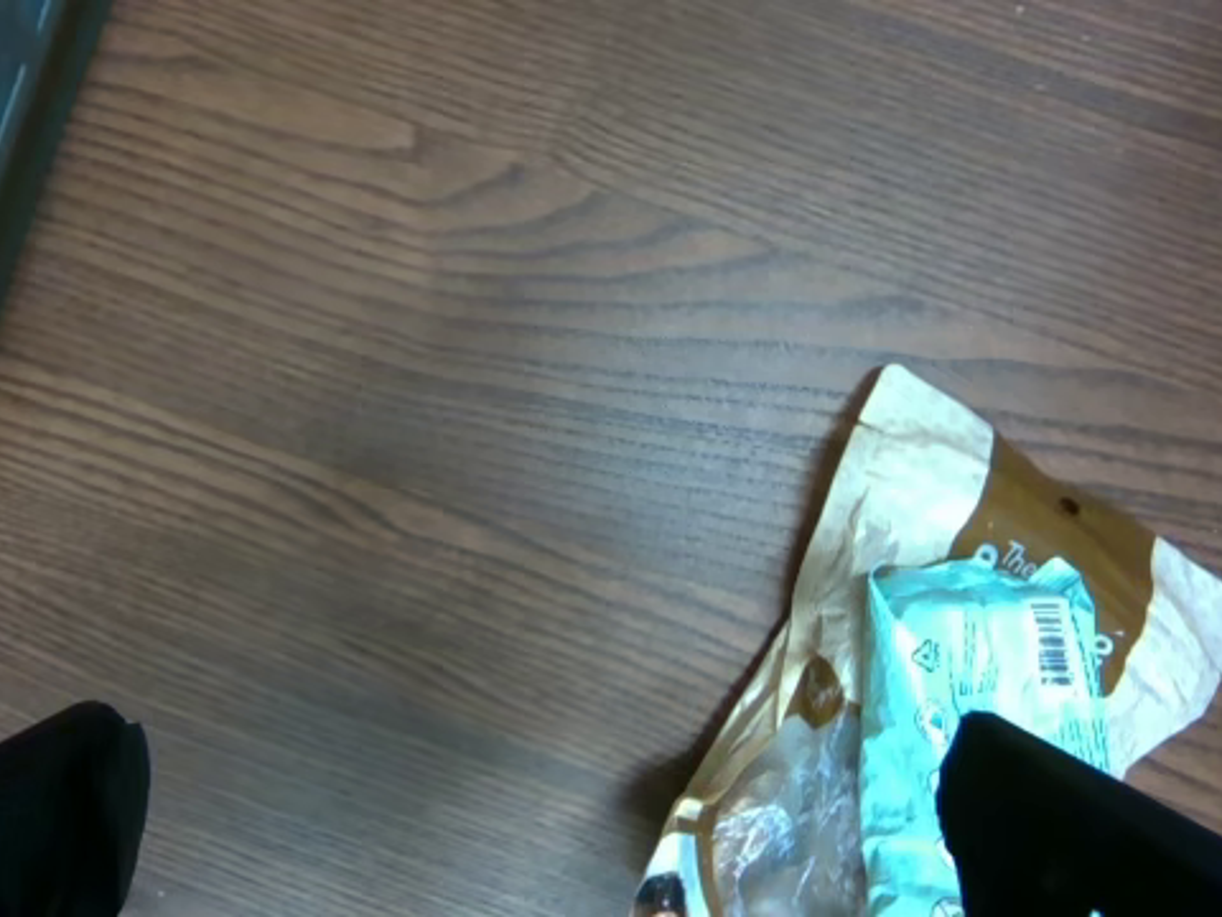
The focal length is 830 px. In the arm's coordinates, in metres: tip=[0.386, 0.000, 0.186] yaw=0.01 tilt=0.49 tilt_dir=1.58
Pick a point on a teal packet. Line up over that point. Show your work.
Teal packet: pixel (986, 648)
Where the gripper would land: (521, 576)
Offset right in the image ≈ 0.134 m
Offset up in the image ≈ -0.014 m
Image right, in the arm's axes = (cos(yaw), sin(yaw)) = (cos(0.01), sin(0.01)) = (1.000, 0.010)
Image up, in the arm's axes = (-sin(yaw), cos(yaw)) = (-0.010, 1.000)
Move = offset right × image right + offset up × image up = 0.134 × (1.000, 0.010) + (-0.014) × (-0.010, 1.000) = (0.134, -0.013) m
Target = tip + move = (0.386, 0.000) + (0.134, -0.013) = (0.520, -0.013) m
Length of the move = √(0.134² + (-0.013)²) = 0.135 m
Already lined up (within 0.02 m)? 0.135 ≥ 0.02, so no
